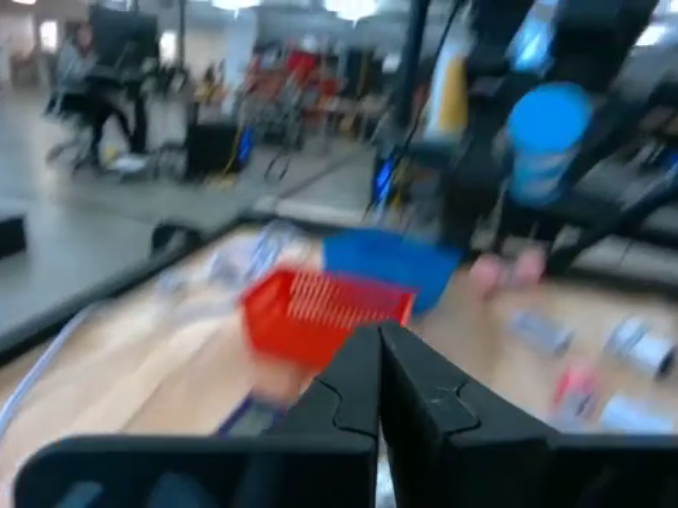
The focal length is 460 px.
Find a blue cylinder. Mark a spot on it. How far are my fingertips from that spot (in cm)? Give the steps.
Where the fingertips would meet: pixel (378, 338), depth: about 11.0 cm
Blue cylinder: pixel (550, 117), depth: about 27.4 cm
Ahead = object depth - fingertip depth = 27.4 - 11.0 = 16.4 cm
Right of the fingertips: about 11.9 cm
Down from the fingertips: about -10.4 cm
Total distance = sqrt(ahead^2 + right^2 + down^2) = sqrt(16.4^2 + 11.9^2 + (-10.4)^2) = 22.8 cm
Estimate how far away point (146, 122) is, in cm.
421.1
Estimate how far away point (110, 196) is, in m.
3.785
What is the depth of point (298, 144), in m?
5.324
